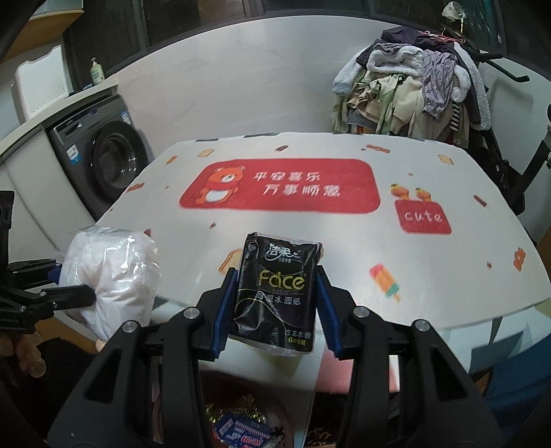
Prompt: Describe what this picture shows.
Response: Robot grippers are at work around a white table with a cartoon-printed cover, with a dark package in the middle, a washing machine on the left and a heap of clothes at the back right.

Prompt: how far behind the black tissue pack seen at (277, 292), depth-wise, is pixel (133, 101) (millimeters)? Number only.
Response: 858

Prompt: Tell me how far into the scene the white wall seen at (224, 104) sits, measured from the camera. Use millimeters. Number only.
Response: 1075

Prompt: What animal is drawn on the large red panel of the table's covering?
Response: A cartoon bear is drawn on the red panel.

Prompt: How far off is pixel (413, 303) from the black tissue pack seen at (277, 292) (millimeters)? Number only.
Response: 185

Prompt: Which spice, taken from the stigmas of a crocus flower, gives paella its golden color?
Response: Saffron

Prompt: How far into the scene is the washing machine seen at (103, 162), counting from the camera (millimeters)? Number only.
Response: 866

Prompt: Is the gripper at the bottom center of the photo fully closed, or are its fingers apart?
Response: Its fingers are apart, with the dark package between them.

